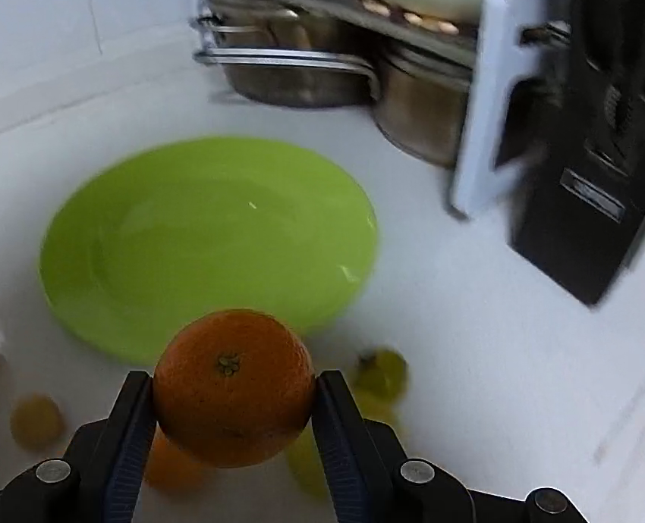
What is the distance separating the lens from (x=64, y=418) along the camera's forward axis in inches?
8.02

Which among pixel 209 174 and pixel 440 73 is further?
pixel 209 174

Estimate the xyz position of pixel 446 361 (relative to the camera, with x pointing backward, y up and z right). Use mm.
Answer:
(-248, -55, 70)

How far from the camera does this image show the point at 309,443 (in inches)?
6.79

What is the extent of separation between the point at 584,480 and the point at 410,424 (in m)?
0.103

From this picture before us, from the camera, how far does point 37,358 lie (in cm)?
22.8

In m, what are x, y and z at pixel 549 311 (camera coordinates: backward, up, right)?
(-0.277, -0.032, 0.149)

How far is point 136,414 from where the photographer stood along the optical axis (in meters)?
0.090

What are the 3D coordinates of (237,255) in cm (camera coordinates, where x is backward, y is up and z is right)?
(-29.2, 0.4, -5.3)

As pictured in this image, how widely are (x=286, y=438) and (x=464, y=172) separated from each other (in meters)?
0.239

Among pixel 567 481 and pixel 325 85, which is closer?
pixel 567 481

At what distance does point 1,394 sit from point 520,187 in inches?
16.10

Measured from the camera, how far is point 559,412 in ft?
0.738

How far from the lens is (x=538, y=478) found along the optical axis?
7.80 inches

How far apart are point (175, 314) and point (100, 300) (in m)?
0.046

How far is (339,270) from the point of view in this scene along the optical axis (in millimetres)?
272

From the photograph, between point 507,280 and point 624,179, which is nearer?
point 624,179

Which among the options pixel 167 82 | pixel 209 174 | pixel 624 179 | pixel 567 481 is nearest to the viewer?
pixel 567 481

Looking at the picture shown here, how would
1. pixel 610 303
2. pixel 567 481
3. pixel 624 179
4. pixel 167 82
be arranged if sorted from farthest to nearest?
pixel 167 82 > pixel 610 303 > pixel 624 179 > pixel 567 481

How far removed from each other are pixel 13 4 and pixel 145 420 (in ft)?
1.652

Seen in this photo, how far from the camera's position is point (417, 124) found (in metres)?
0.376

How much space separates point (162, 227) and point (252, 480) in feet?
0.615

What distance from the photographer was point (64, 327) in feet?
0.805
